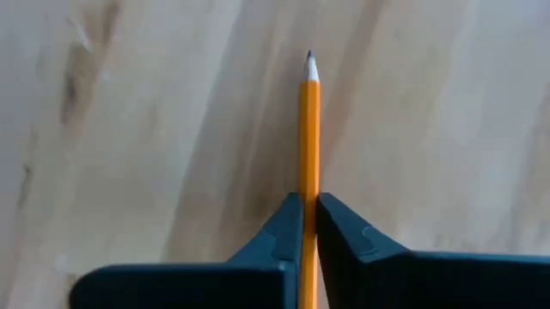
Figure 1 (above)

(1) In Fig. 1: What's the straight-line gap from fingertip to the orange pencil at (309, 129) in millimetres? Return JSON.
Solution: {"answer_mm": 31}
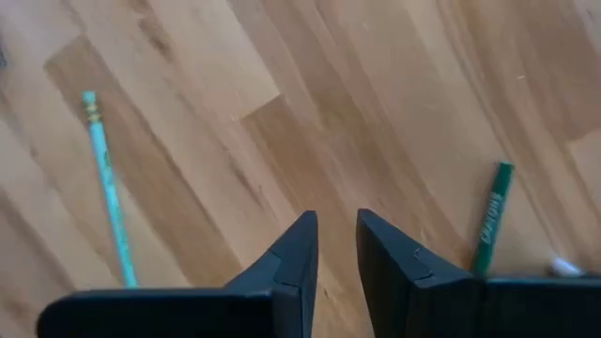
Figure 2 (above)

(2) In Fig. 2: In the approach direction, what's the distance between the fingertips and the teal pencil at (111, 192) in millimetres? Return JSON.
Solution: {"answer_mm": 102}
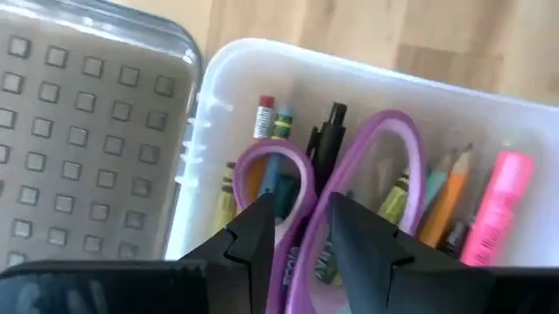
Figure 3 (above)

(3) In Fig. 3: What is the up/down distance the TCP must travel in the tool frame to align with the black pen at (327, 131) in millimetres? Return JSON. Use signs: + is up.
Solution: {"up_mm": 25}
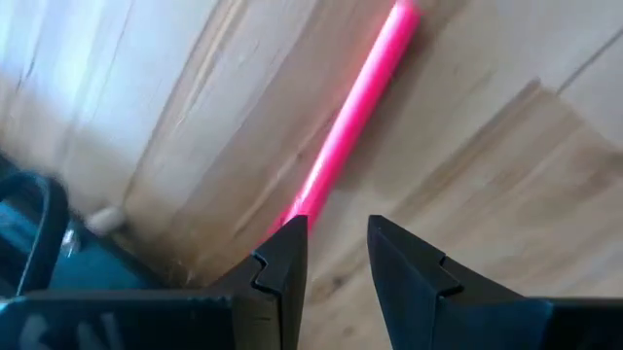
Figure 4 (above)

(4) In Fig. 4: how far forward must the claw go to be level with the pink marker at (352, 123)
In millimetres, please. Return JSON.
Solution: {"answer_mm": 18}
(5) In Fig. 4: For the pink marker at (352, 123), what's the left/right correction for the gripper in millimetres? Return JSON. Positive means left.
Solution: {"left_mm": -4}
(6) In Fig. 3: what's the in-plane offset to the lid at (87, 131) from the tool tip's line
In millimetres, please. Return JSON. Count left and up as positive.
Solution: {"left_mm": 111, "up_mm": 19}
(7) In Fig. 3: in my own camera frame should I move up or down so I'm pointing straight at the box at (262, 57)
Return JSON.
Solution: {"answer": "up"}
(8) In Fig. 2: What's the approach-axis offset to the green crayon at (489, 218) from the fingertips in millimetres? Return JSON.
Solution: {"answer_mm": 72}
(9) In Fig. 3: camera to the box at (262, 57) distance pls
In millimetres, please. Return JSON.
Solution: {"answer_mm": 134}
